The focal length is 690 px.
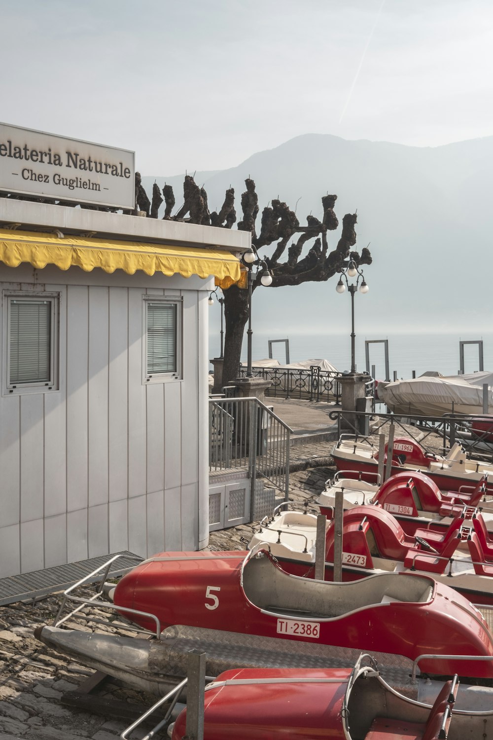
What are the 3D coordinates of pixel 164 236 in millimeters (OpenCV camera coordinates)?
(-967, -1580, 8188)

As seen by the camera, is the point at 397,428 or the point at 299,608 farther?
the point at 397,428

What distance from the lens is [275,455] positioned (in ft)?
40.6

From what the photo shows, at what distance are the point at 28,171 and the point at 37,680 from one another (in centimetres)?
490

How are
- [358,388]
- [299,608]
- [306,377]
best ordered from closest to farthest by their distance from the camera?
[299,608] → [358,388] → [306,377]

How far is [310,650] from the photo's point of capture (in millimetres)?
5844

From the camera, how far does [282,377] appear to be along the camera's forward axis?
31.5 m

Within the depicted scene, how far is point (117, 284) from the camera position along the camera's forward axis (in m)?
8.15

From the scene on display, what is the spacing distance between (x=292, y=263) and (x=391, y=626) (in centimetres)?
1857

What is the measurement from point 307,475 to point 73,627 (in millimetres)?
8991

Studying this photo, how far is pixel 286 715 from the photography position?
438 centimetres

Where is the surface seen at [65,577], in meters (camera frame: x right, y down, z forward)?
(-1.91, 2.19, 7.27)

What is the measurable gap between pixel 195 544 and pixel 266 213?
15.6 meters

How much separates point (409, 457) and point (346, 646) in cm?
837

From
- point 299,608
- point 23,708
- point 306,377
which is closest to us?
point 23,708

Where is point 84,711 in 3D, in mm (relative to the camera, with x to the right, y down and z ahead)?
(-1306, 2752, 5570)

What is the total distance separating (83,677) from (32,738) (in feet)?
3.58

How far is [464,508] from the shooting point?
934 cm

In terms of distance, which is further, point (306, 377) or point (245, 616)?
point (306, 377)

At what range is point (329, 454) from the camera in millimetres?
16359

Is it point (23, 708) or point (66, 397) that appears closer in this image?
point (23, 708)

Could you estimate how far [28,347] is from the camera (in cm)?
734

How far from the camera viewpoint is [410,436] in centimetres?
1524
